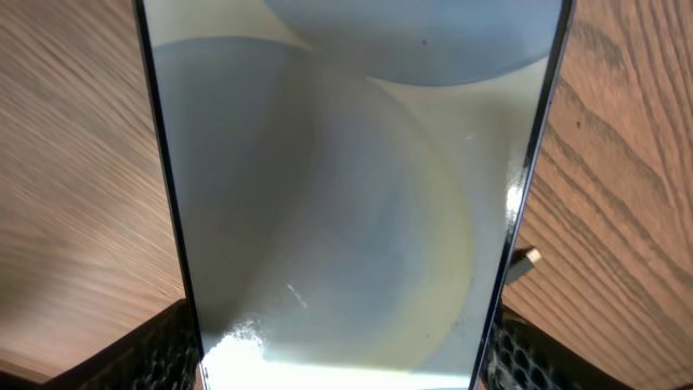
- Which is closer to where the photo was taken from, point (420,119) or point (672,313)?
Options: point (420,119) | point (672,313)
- point (420,119)
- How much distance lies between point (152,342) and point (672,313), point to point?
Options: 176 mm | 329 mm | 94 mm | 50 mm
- 329 mm
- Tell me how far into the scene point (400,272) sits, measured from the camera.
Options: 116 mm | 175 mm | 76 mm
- 76 mm
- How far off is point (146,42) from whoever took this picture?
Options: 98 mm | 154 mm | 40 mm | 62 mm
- 62 mm
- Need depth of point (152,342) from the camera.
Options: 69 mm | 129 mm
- 69 mm
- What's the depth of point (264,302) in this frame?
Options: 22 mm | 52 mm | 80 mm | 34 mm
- 80 mm
